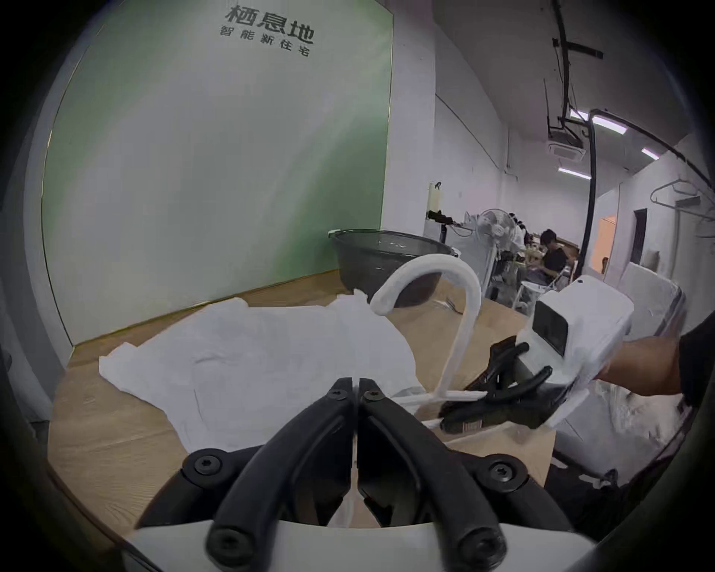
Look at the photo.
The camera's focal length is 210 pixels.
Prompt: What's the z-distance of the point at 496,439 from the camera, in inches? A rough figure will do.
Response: 8

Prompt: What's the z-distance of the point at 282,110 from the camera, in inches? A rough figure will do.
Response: 17

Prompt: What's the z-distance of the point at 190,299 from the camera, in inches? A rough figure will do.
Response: 17

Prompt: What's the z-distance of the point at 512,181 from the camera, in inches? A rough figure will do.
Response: 243

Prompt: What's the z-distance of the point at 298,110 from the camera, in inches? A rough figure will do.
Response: 18

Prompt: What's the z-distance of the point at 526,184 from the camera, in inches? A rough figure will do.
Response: 226

